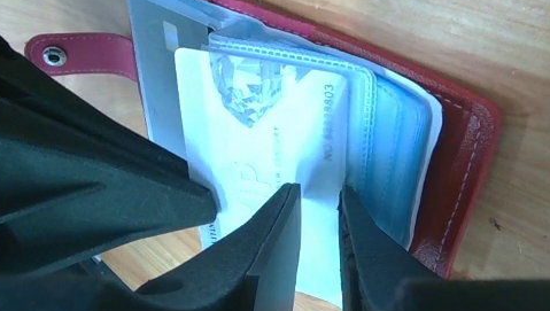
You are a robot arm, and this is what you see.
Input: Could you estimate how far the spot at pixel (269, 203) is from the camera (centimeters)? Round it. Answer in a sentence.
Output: Seen from the camera, the spot at pixel (269, 203) lies at a depth of 13 centimeters.
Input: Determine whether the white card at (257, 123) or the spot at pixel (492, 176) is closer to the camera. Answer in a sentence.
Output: Between the white card at (257, 123) and the spot at pixel (492, 176), the one closer to the camera is the spot at pixel (492, 176).
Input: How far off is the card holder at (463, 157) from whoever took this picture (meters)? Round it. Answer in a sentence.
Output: The z-distance from the camera to the card holder at (463, 157) is 0.12 meters.
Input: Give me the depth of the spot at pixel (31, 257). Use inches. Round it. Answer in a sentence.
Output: Measured from the camera, the spot at pixel (31, 257) is 7 inches away.
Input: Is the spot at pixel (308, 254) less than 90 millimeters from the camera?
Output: nope
